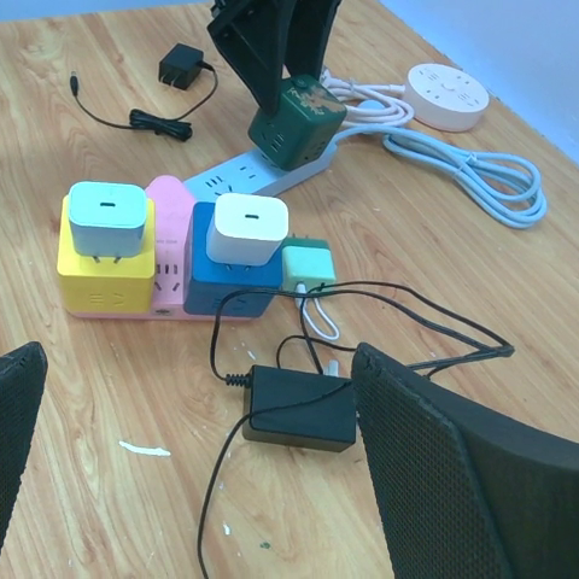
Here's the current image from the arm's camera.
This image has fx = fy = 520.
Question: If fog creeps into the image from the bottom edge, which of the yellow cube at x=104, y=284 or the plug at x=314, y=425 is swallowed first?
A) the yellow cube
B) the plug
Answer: B

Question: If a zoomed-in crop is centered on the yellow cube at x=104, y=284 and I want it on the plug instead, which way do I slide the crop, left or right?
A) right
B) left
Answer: A

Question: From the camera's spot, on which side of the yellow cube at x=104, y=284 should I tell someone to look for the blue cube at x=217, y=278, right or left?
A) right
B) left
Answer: A

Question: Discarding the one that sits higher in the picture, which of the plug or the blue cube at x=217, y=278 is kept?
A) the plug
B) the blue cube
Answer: A

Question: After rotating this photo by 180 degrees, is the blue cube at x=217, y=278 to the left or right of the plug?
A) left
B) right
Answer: B

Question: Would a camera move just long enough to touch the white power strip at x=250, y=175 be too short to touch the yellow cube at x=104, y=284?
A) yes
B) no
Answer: B

